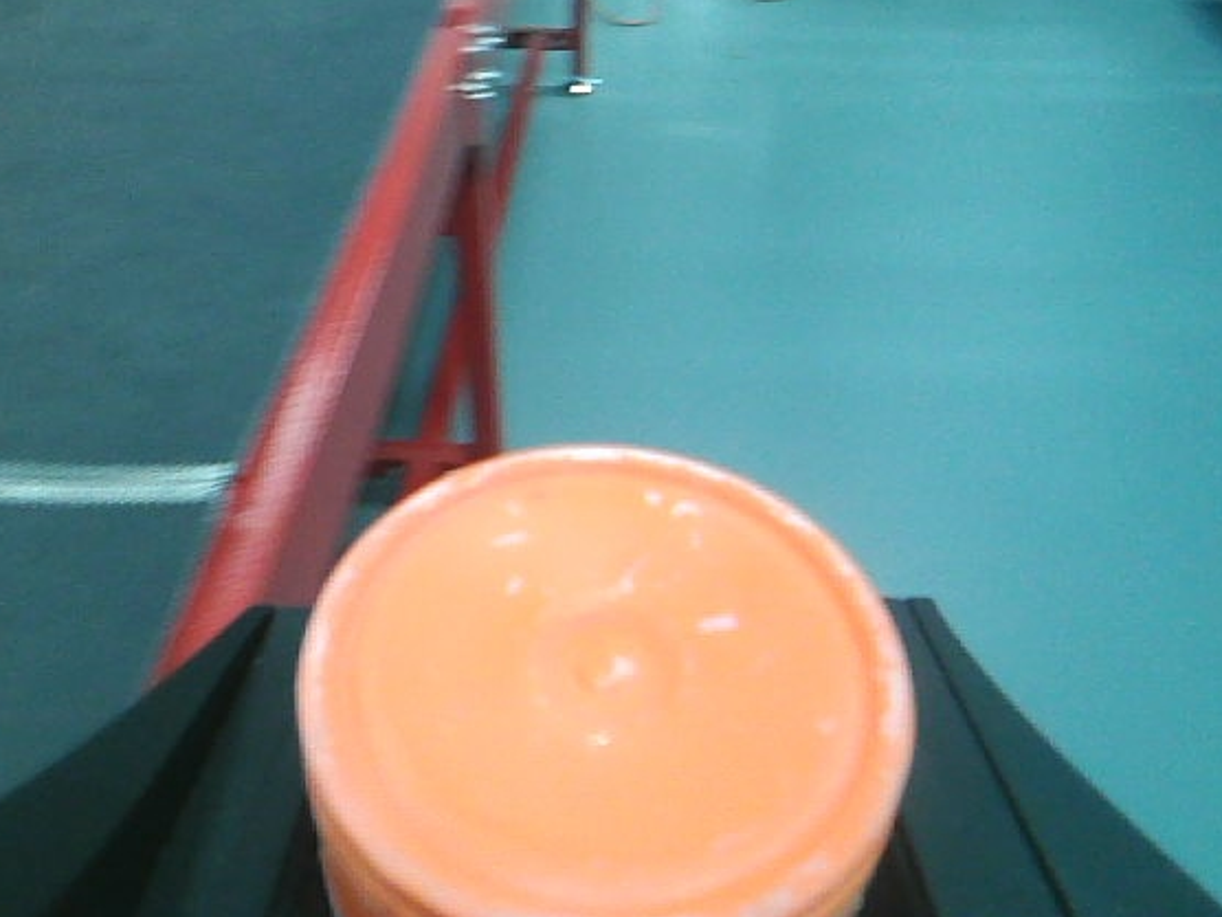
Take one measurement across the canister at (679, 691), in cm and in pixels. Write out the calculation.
Real size ≈ 4.9 cm
Edge pixels: (297, 691), (913, 691)
Size in pixels = 913 - 297 = 616 px
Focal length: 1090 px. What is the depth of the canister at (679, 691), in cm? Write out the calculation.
Depth = focal length · real size / size in pixels = 1090 · 4.9 / 616 = 8.7 cm
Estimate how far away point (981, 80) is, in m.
2.549
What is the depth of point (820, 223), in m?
2.111
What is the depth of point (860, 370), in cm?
178.0
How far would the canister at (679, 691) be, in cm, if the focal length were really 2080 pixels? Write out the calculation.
Depth = focal length · real size / size in pixels = 2080 · 4.9 / 616 = 16.5 cm
